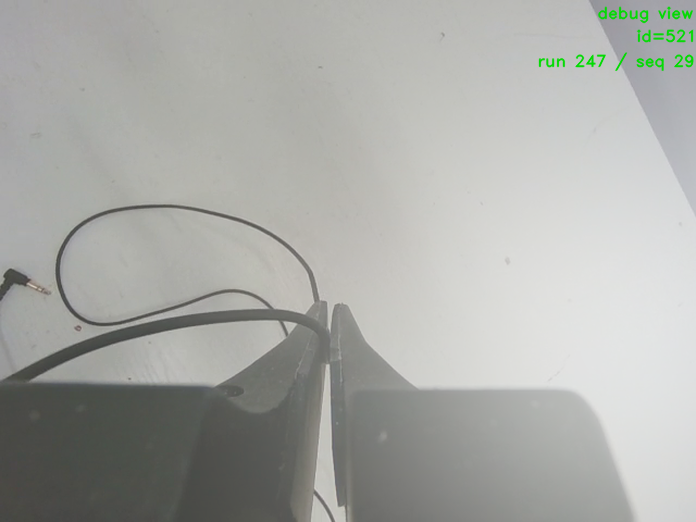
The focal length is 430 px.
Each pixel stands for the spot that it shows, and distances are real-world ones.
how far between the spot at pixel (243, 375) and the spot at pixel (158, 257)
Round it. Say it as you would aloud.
twenty-five centimetres
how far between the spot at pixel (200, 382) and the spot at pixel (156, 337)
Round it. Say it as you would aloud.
four centimetres
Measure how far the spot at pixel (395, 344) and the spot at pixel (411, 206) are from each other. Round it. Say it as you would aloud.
eleven centimetres
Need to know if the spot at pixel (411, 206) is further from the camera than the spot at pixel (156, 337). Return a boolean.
true
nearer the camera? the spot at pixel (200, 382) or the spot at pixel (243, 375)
the spot at pixel (243, 375)
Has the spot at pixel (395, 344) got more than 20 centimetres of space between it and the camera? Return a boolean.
true
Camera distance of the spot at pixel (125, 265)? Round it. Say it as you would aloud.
thirty centimetres
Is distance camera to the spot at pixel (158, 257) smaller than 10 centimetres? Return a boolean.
false
